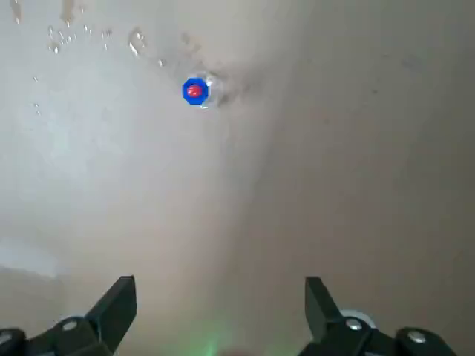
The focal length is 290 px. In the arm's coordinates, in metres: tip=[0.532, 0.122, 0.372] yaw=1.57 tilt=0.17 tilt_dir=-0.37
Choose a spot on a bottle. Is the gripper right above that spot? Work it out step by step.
Bottle: pixel (194, 90)
Spot straight below the gripper: (246, 154)
Offset right in the image ≈ -0.062 m
Offset up in the image ≈ 0.106 m
Image right, in the arm's axes = (cos(yaw), sin(yaw)) = (cos(1.57), sin(1.57)) = (0.001, 1.000)
Image up, in the arm's axes = (-sin(yaw), cos(yaw)) = (-1.000, 0.001)
Move = offset right × image right + offset up × image up = -0.062 × (0.001, 1.000) + 0.106 × (-1.000, 0.001) = (-0.106, -0.062) m
Goal = tip + move = (0.532, 0.122) + (-0.106, -0.062) = (0.426, 0.060) m
Distance to move = √((-0.106)² + (-0.062)²) = 0.123 m
Lined up (within 0.02 m)? 0.123 ≥ 0.02, so no
